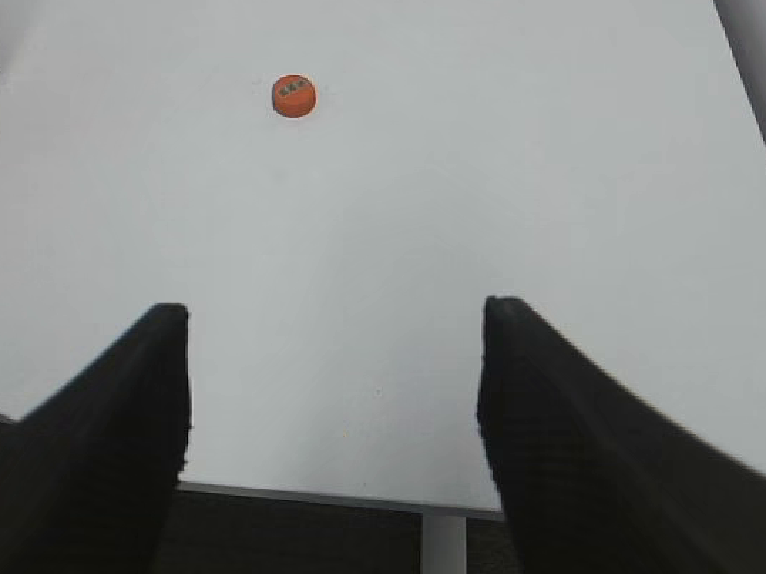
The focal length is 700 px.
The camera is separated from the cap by 45.9cm.
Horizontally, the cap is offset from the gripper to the left.
